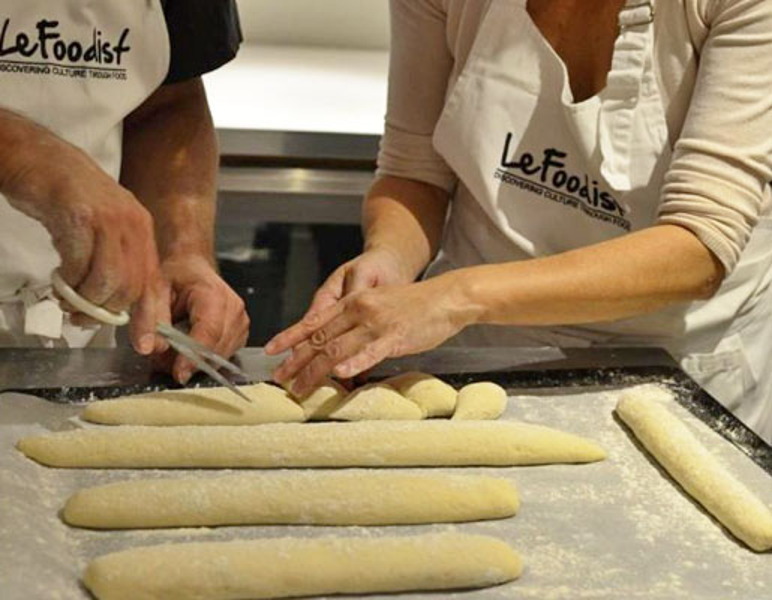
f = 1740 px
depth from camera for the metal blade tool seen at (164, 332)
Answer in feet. 5
